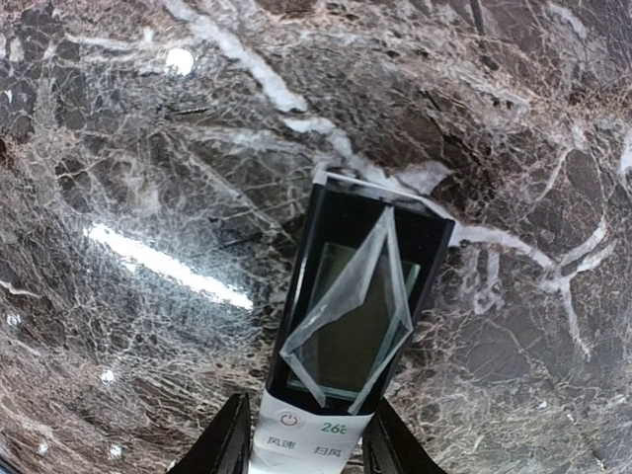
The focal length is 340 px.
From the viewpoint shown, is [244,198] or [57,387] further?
[57,387]

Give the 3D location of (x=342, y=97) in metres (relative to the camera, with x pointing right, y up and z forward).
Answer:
(0.009, 0.034, 0.077)

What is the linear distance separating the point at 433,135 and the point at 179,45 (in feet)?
0.23

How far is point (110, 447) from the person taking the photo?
5.23 inches

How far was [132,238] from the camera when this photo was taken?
0.09 meters

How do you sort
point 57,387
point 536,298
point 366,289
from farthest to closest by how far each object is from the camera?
point 57,387
point 536,298
point 366,289

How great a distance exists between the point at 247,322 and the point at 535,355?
0.330 feet

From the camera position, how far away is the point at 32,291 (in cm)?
10.5

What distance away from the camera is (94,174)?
0.288ft

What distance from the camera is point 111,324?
0.343ft

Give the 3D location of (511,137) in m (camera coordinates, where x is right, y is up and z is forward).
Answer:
(0.054, 0.027, 0.076)

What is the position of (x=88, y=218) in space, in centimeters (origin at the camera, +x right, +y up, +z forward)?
(-6.9, 0.6, 9.2)

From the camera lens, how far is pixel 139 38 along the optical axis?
2.93 inches

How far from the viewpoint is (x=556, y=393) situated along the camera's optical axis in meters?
0.10

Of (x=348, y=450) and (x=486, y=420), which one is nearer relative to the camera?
(x=348, y=450)

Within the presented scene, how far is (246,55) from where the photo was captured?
75 millimetres

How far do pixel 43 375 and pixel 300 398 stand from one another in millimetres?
137

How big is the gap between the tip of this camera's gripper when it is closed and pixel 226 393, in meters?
0.03

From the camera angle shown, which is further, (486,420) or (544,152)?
(486,420)

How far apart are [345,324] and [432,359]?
0.05m

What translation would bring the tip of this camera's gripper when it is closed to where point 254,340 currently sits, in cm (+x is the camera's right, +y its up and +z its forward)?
(-1.7, 2.0, 0.7)

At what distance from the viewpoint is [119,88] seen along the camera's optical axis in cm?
7.9

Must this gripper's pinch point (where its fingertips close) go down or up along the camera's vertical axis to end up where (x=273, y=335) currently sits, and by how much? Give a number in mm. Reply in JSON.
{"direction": "up", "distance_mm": 23}

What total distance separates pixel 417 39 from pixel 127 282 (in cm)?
10.9

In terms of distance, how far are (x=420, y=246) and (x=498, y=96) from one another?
0.05 meters

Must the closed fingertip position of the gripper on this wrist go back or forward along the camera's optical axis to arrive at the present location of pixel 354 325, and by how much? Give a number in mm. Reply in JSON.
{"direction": "back", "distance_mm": 23}

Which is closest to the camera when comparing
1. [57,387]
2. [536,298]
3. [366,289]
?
[366,289]
